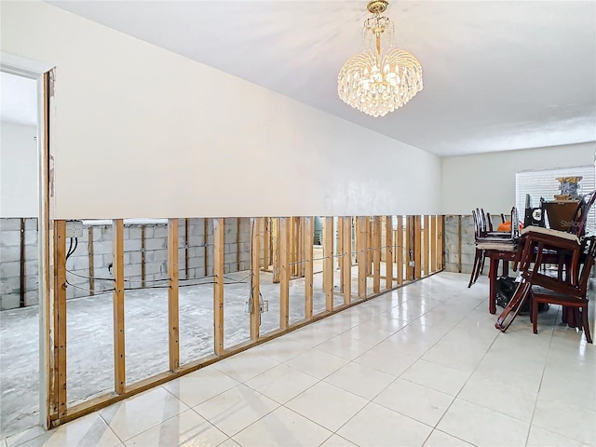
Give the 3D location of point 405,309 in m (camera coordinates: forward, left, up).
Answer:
(4.32, -1.46, -1.17)

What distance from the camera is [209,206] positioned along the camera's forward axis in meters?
2.76

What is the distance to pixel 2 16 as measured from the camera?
1.76 m

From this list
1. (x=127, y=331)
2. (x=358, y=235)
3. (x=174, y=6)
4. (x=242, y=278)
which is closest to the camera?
(x=174, y=6)

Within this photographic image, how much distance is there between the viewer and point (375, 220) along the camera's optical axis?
5043 millimetres

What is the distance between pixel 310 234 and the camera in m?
3.85

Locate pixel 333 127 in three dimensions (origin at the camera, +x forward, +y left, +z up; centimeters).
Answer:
(408, -46, 124)

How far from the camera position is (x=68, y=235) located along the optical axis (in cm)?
207

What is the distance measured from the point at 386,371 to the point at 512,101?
3.22 meters

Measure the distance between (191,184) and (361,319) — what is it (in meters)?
2.58

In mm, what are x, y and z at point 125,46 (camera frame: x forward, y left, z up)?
(2234, 1215, 1247)

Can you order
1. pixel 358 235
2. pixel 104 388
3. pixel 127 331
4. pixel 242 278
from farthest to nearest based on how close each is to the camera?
pixel 242 278 > pixel 358 235 > pixel 127 331 > pixel 104 388

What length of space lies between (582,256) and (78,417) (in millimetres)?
4741

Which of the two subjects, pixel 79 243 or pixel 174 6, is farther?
pixel 79 243

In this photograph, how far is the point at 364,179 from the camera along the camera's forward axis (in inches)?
183

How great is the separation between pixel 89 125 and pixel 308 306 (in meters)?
2.82

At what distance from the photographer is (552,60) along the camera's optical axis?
2586 millimetres

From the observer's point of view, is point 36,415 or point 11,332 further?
point 11,332

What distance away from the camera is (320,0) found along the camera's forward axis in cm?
184

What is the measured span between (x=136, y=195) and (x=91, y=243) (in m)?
3.86

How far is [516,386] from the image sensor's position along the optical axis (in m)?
2.35

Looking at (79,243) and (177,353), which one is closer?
(177,353)

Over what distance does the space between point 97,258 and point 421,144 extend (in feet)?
19.8
